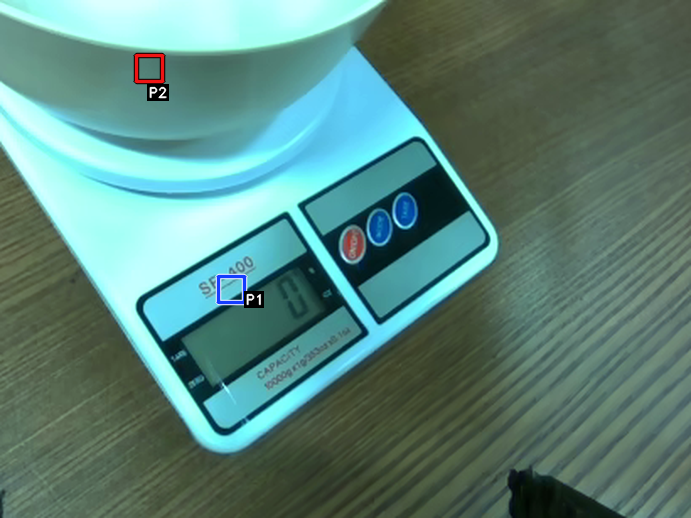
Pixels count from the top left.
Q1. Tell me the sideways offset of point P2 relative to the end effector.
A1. 0.027 m to the left

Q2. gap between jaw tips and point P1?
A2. 0.109 m

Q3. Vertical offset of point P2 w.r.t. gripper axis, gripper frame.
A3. 0.066 m up

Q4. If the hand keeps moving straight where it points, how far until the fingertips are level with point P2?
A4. 0.070 m

